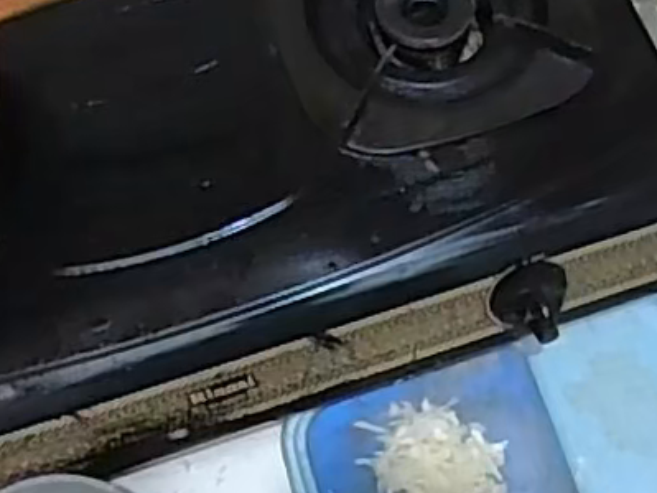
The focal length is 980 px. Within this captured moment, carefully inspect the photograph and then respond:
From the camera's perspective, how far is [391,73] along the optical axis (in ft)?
2.286

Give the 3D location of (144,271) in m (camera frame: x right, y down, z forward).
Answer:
(-0.117, 0.015, 0.634)

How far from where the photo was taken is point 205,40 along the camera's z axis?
2.313 ft

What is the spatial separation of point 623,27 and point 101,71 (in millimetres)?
368

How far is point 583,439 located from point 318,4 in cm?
36.2

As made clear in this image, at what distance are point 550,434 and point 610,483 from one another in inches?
2.01

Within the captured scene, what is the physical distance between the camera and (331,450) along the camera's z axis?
26.94 inches

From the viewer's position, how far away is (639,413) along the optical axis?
0.696 metres

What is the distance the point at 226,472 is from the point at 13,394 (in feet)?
0.533

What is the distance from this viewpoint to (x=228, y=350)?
627 mm

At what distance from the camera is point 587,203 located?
64.2 cm

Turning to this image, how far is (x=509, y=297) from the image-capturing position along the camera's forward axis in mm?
652

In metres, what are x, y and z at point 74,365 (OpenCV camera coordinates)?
(-0.160, 0.074, 0.636)

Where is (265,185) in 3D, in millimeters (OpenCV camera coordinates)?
(-42, -43, 677)

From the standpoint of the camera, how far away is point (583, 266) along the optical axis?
26.23 inches

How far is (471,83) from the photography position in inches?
26.53

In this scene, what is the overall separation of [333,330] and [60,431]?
7.31 inches

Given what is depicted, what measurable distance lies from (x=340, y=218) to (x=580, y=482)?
0.248 m
